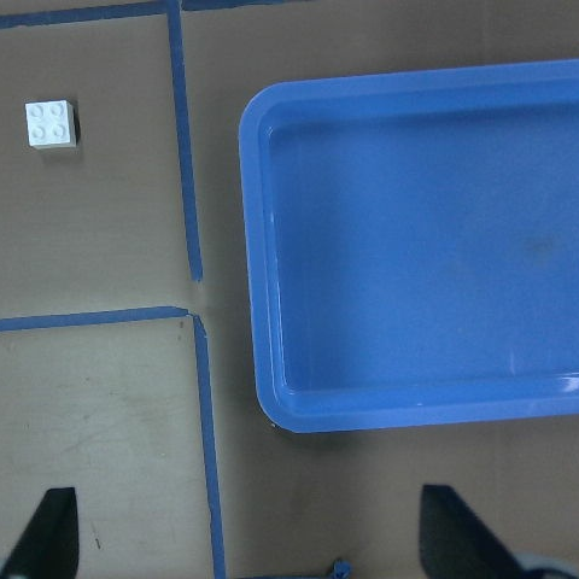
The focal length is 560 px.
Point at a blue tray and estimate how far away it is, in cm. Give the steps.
Location: (417, 202)
Edges: (413, 73), (437, 423)
Size in pixels = √((437 - 413)² + (423 - 73)²) = 351 px
True size ≈ 26.4 cm
Distance from the camera = focal length × true size / size in pixels = 560 × 26.4 / 351 = 42.1 cm
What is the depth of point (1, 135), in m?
0.450
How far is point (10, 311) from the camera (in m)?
0.463
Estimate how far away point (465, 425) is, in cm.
46.4
